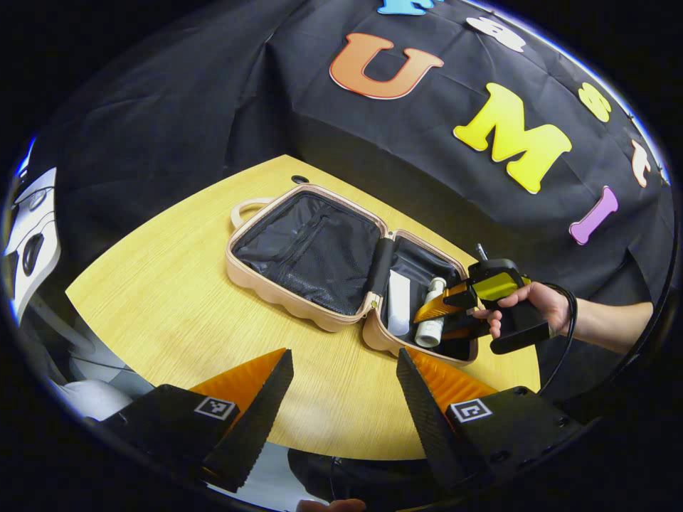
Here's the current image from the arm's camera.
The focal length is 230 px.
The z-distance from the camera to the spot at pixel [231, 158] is 62.9 cm.
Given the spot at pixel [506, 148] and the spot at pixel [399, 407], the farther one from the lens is the spot at pixel [506, 148].
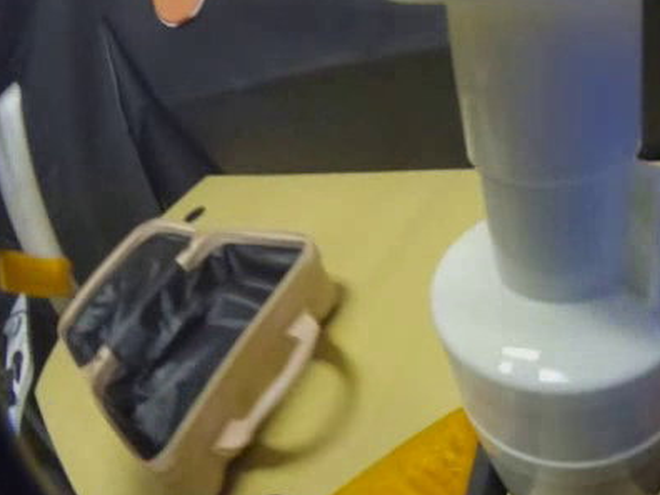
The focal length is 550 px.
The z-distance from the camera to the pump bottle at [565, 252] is 7.2 cm.
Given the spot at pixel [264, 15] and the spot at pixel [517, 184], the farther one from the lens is the spot at pixel [264, 15].
